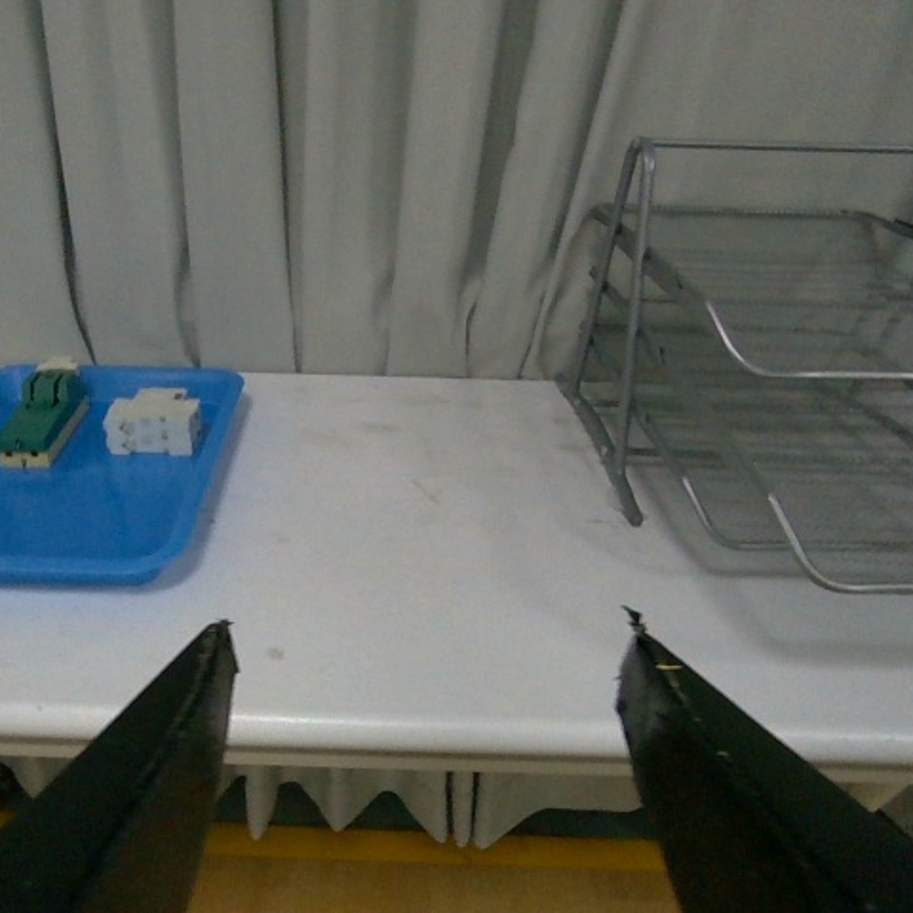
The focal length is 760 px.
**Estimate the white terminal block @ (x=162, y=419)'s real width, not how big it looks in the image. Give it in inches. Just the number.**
3.2

